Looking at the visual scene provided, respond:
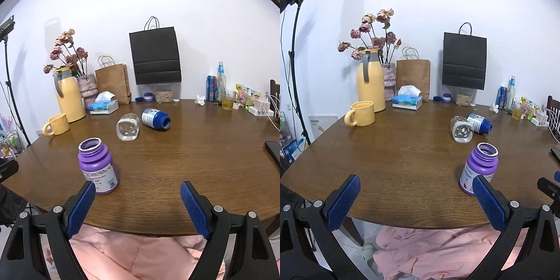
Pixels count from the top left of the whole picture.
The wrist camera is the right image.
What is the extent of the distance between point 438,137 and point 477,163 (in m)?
0.233

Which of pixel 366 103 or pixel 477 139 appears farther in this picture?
pixel 366 103

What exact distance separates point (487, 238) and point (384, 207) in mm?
215

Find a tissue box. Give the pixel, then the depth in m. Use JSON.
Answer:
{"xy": [407, 101], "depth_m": 0.626}

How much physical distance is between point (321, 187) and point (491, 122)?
0.700m

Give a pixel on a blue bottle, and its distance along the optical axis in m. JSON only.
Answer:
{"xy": [479, 124], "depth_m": 0.436}

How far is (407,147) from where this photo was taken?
0.381 m

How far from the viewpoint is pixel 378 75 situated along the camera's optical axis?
0.532m

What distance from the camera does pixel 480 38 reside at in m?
0.515

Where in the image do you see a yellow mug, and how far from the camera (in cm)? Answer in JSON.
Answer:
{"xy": [360, 113], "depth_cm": 45.1}

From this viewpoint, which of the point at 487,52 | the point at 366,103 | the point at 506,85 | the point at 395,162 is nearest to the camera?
the point at 395,162

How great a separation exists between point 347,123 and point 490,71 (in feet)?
2.918

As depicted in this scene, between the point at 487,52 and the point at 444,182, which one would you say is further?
the point at 487,52

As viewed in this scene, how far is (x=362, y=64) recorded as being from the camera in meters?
0.490

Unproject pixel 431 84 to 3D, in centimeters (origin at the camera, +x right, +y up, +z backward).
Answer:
(7.8, 36.1, -80.8)

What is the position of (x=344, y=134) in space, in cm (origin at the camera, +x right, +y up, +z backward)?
(-26.8, 1.6, -41.7)

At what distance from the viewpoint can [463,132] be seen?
40.6 cm

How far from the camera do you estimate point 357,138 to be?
40.5 cm

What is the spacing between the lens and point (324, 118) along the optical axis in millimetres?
978

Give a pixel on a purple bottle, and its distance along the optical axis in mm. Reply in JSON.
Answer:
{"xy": [479, 168], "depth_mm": 210}

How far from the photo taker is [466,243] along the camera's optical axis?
0.196 meters

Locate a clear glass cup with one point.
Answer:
[461, 129]

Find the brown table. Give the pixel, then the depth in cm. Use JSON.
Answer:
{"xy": [408, 159], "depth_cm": 33.6}
